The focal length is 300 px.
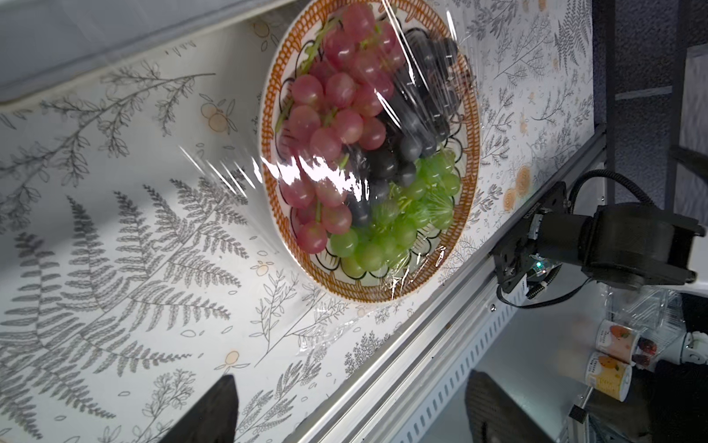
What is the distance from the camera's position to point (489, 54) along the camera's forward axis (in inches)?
12.76

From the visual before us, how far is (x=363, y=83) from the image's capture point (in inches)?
6.99

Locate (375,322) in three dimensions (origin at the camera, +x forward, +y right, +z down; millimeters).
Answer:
(274, 20, 86)

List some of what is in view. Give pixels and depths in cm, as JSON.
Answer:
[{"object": "plastic wrap", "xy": [325, 178], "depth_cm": 17.3}, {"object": "plate", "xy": [470, 137], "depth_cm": 26.9}, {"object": "grapes", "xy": [335, 90], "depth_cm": 17.1}]

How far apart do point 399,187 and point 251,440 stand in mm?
198

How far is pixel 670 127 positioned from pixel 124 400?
2.594 ft

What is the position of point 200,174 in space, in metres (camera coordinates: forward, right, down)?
(0.171, -0.089, -0.026)

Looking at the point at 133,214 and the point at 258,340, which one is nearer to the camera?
the point at 133,214

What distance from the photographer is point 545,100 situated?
41.7 centimetres

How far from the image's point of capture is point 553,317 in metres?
0.53

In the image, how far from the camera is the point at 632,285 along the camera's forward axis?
12.60 inches

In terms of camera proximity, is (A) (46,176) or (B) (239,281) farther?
(B) (239,281)

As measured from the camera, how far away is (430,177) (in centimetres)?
23.2

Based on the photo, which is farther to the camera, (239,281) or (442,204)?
(442,204)

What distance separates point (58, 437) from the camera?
149 mm

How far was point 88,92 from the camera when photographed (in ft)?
0.46

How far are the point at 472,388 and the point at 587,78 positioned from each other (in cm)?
59.2
